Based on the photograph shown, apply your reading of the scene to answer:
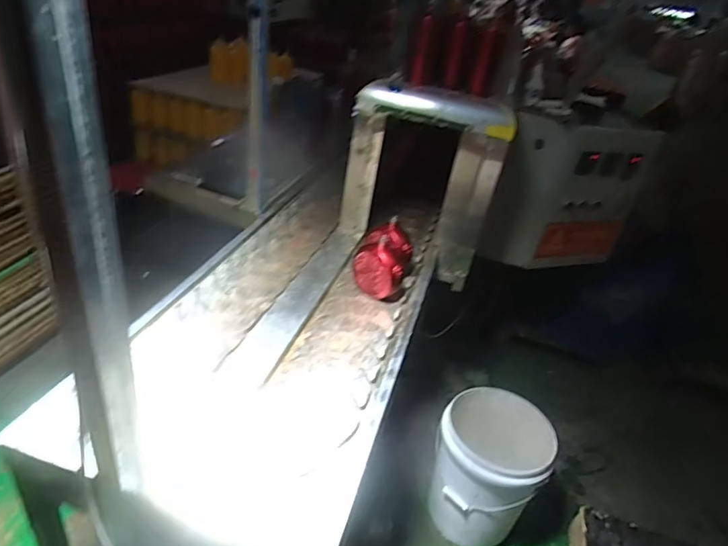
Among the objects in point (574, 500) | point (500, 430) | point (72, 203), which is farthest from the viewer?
point (574, 500)

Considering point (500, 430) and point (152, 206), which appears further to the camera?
point (152, 206)

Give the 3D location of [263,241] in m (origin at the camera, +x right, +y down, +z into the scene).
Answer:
(-0.277, -0.087, 1.420)

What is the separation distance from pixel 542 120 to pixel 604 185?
1.079 ft

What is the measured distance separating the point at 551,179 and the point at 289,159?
1.06 m

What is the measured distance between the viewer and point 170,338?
101.8 cm

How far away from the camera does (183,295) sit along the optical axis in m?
1.17

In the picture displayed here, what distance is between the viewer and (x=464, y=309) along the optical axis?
236.7 cm

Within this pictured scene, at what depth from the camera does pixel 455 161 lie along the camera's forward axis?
1385mm

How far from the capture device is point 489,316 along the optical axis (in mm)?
2347

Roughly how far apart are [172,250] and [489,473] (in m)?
1.72

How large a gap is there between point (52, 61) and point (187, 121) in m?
2.24

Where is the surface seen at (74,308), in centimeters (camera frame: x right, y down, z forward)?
(-27.7, 3.4, 49.1)

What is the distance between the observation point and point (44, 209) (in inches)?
17.58

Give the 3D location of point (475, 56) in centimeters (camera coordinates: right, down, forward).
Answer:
(28.8, -55.8, 133.0)

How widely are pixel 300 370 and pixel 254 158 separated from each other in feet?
2.56

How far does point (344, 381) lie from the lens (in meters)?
1.00

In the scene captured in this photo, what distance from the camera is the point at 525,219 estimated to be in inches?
65.69

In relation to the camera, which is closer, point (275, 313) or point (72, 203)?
point (72, 203)

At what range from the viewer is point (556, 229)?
1.71 meters

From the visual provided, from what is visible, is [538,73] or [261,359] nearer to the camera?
[261,359]

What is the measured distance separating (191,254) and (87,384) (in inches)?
76.13

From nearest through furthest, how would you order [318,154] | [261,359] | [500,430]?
1. [261,359]
2. [500,430]
3. [318,154]
